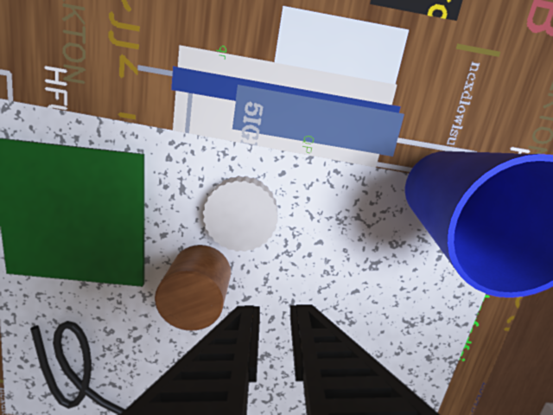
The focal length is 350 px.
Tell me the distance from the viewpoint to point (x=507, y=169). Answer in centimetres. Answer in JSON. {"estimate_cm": 21.5}
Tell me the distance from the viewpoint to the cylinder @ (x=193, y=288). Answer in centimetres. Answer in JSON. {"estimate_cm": 23.4}
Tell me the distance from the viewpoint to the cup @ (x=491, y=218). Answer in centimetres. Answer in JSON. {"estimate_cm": 23.7}
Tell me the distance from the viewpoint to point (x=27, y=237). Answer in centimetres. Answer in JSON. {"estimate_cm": 26.7}
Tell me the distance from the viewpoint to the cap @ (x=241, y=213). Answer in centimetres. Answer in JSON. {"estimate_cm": 24.9}
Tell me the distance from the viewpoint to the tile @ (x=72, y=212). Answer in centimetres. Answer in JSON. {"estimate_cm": 26.1}
